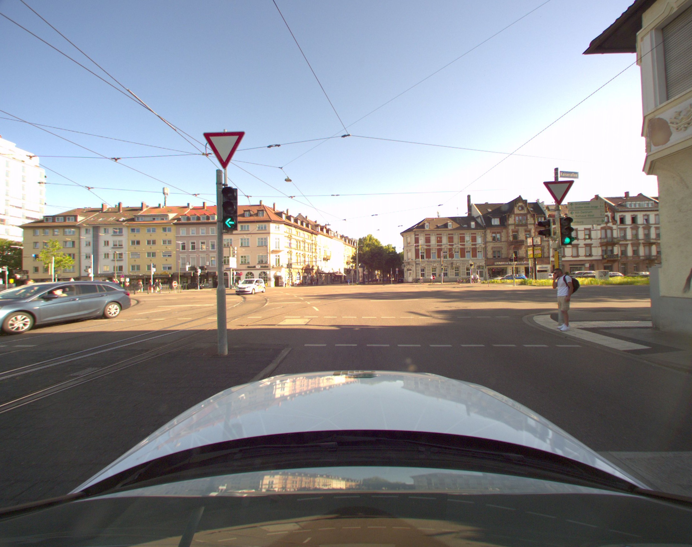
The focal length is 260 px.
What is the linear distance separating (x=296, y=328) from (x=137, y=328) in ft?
16.1

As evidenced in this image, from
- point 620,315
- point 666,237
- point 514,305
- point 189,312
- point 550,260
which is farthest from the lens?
point 550,260

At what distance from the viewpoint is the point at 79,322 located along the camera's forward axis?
359 inches

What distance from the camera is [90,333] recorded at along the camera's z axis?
707cm

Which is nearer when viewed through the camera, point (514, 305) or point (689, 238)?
point (689, 238)

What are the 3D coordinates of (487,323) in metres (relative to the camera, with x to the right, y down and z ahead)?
(4.28, 1.57, 8.08)

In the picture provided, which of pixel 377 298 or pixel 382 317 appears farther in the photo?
pixel 377 298

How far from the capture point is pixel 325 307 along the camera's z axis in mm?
12109

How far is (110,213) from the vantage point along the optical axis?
61.3 m

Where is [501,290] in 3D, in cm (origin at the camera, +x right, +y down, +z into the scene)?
(1234, 154, 2125)

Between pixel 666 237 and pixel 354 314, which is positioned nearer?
pixel 666 237

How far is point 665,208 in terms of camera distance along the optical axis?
604 centimetres

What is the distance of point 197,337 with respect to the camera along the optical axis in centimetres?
631

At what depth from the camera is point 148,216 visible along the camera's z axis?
2271 inches

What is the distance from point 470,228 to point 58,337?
6023 cm

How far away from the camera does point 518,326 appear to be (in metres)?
7.58

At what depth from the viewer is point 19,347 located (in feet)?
18.7

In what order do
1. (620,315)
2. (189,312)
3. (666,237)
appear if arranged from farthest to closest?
(189,312), (620,315), (666,237)

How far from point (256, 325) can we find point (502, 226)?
2385 inches

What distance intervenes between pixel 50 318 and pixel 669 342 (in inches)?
638

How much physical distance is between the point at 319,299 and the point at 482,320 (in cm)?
1023

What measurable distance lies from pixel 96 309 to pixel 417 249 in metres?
52.8

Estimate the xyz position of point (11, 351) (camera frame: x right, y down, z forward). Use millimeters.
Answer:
(-7109, 1640, 5425)
